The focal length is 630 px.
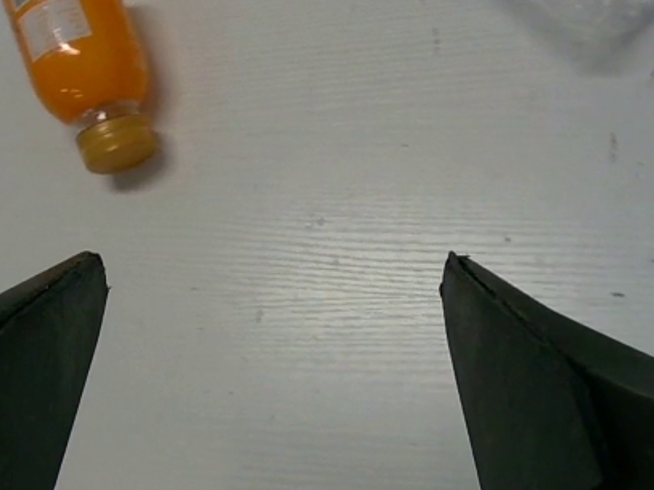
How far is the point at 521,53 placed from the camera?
1.043 feet

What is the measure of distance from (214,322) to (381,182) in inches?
4.36

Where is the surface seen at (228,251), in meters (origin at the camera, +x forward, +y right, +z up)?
(0.330, -0.052, -0.003)

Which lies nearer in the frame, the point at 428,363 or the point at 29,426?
the point at 29,426

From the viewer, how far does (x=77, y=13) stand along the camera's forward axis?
314 millimetres

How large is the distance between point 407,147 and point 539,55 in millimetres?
81

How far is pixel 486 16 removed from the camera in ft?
1.074

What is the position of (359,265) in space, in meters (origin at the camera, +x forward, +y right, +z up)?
(0.312, 0.015, -0.010)

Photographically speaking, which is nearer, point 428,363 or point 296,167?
point 428,363

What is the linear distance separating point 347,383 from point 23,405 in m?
0.206

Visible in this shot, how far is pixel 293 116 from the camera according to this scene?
0.340 m

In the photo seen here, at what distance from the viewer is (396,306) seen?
30.3 cm

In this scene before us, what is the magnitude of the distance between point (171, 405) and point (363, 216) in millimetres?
135

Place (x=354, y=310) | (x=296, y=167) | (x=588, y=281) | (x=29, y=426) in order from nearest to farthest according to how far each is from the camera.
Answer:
(x=29, y=426) < (x=588, y=281) < (x=354, y=310) < (x=296, y=167)

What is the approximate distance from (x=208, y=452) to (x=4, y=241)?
17.8cm

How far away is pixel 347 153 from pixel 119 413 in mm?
178

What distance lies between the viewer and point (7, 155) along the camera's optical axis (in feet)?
1.250

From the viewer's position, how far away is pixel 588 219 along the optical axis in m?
0.291

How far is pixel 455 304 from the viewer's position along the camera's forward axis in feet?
0.463

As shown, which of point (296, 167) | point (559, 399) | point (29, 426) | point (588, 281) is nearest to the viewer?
point (559, 399)

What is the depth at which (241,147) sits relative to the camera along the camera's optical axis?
34.3 centimetres

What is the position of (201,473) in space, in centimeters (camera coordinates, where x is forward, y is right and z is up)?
(30.5, -6.0, -10.9)

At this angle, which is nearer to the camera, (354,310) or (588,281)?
(588,281)
